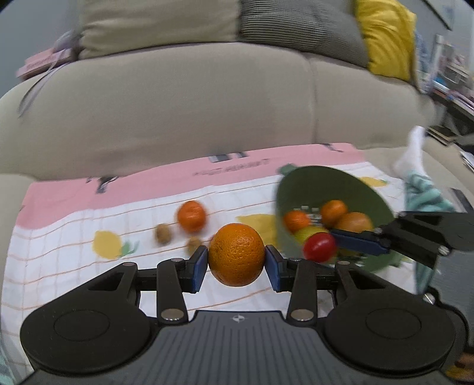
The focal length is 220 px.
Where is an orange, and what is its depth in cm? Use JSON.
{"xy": [236, 255], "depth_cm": 12.9}
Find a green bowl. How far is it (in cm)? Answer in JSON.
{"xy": [355, 184], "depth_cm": 33.5}
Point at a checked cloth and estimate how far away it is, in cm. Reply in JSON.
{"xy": [74, 237], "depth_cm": 29.2}
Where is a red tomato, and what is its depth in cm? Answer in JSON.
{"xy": [319, 251], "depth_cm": 16.4}
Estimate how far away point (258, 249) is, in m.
0.135
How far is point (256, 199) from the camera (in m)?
0.394
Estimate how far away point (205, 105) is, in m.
0.468
